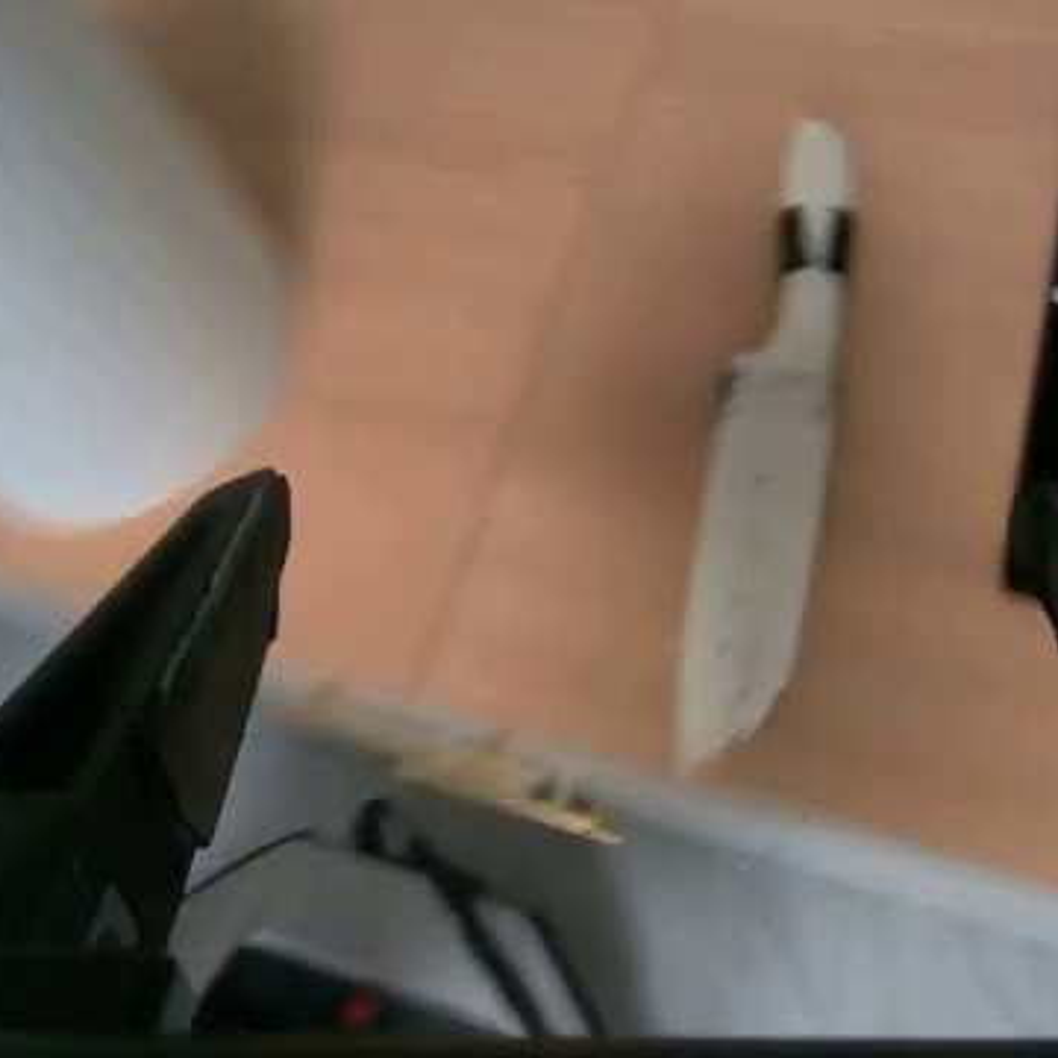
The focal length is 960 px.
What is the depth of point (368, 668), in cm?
35.4
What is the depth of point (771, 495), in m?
0.35
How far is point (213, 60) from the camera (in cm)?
48.0
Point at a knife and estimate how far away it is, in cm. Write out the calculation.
Position in the image: (771, 459)
Edge pixels: (714, 437), (830, 457)
Apparent size = sqrt((830 - 714)^2 + (457 - 437)^2) = 118 px
Real size ≈ 4.3 cm
Distance = focal length * real size / apparent size = 960 * 4.3 / 118 = 35.0 cm
